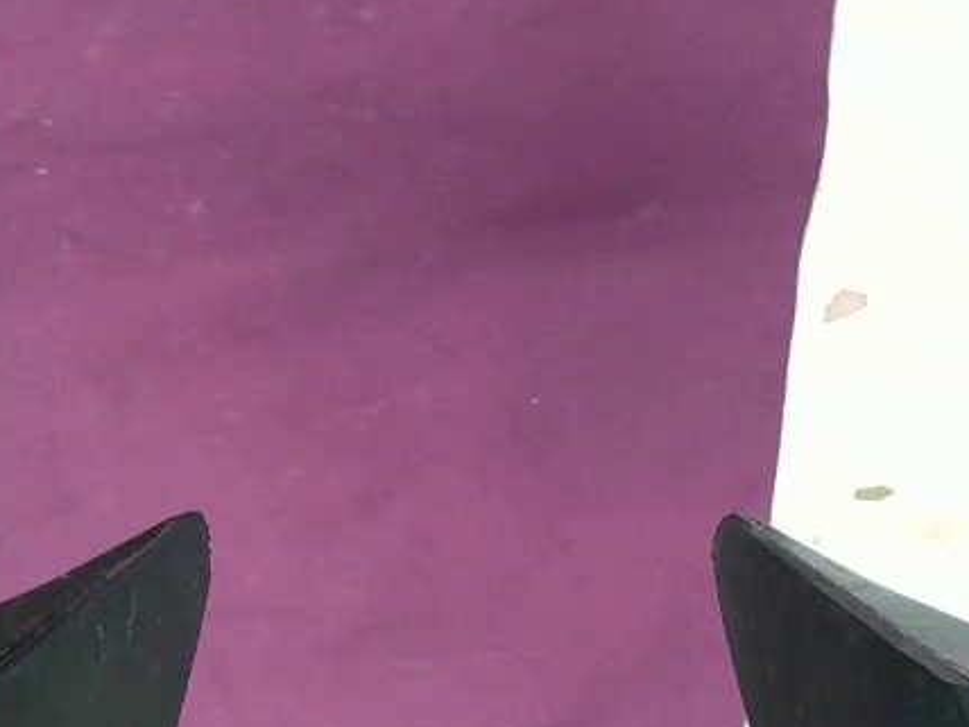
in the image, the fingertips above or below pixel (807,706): above
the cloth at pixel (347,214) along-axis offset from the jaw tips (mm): 91
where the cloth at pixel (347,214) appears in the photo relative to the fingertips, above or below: above
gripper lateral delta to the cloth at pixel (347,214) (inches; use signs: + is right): -1.1
